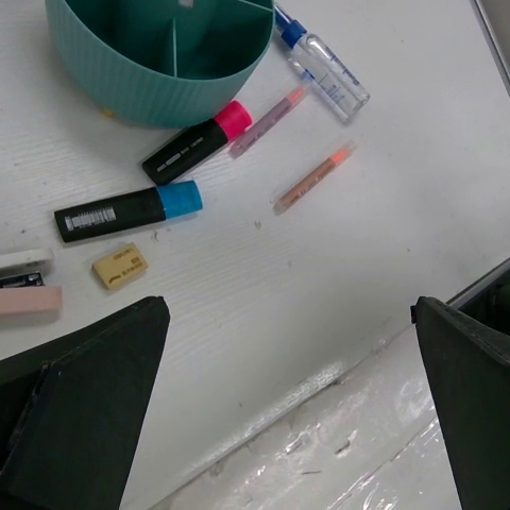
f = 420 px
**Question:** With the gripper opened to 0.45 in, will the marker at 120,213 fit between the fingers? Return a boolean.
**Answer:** False

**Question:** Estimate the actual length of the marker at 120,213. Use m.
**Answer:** 0.103 m.

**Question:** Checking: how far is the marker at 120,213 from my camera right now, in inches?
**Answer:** 12.0 in.

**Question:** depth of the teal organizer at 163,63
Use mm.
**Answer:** 283 mm.

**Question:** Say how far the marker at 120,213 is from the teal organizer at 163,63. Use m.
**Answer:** 0.109 m.

